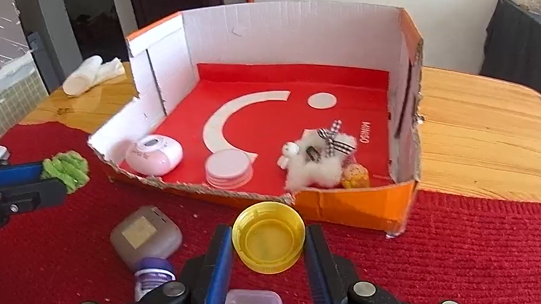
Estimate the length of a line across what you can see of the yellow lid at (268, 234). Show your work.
Real size ≈ 3.1 cm
Edge pixels: (268, 201), (268, 273)
Apparent size = 273 - 201 = 72 px
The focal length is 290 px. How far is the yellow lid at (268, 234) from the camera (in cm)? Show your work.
Depth = focal length × real size / apparent size = 290 × 3.1 / 72 = 12.5 cm
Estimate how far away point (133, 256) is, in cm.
17.9
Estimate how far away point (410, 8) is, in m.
1.067
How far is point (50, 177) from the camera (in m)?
0.147
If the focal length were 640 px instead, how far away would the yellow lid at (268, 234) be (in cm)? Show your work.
Depth = focal length × real size / apparent size = 640 × 3.1 / 72 = 27.6 cm
